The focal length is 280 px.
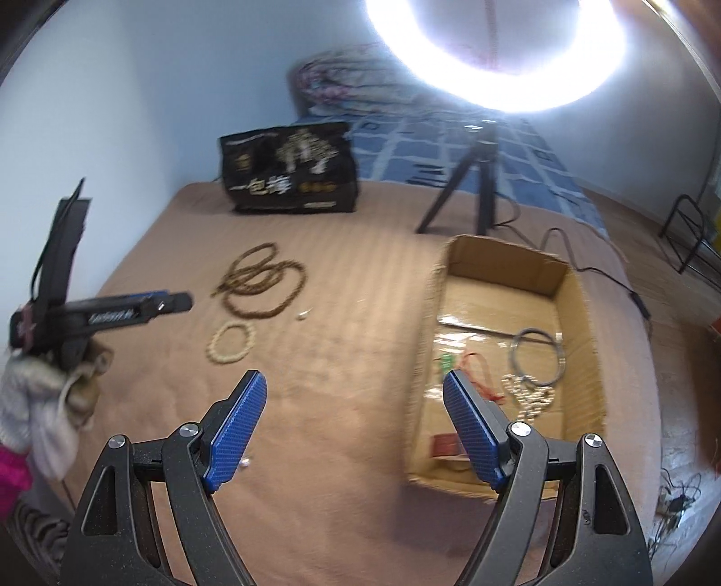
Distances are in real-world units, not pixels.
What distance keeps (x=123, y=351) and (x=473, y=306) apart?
1.586 ft

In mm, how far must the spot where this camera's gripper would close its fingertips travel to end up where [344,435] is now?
133

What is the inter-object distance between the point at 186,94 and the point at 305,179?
474 mm

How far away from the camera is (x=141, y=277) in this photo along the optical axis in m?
0.392

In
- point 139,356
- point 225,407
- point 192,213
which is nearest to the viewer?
point 225,407

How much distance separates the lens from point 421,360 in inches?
8.03

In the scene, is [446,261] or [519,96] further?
[446,261]

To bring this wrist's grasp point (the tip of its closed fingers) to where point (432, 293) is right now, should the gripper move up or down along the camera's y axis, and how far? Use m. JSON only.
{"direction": "up", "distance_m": 0.042}

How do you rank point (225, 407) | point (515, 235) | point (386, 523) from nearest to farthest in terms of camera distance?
point (225, 407) → point (386, 523) → point (515, 235)

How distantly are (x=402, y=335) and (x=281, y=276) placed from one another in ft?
0.576

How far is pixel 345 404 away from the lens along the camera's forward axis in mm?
250

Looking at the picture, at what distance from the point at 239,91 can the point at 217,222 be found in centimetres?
52.3

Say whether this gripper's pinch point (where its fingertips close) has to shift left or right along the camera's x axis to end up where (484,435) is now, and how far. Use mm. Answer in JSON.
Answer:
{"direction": "right", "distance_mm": 38}

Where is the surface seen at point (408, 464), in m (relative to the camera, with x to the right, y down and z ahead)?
(0.035, 0.107, 0.155)

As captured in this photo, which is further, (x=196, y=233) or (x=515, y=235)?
(x=196, y=233)

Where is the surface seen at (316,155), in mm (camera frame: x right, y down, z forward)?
(-58, -222, 384)

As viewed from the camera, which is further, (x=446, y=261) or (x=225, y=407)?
(x=446, y=261)

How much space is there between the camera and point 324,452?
221 millimetres

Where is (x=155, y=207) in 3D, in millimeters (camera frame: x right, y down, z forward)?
(-465, -216, 502)

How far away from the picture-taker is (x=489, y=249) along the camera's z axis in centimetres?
29.2

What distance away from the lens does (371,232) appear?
404mm

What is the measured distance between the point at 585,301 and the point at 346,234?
13.16 inches

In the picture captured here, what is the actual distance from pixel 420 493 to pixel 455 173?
1.158 feet

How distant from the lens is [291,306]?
0.328m

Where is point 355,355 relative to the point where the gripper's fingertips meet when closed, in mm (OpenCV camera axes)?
(0, 21, 153)

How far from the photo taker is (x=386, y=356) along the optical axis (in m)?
0.278

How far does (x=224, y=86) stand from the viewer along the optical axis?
0.556 meters
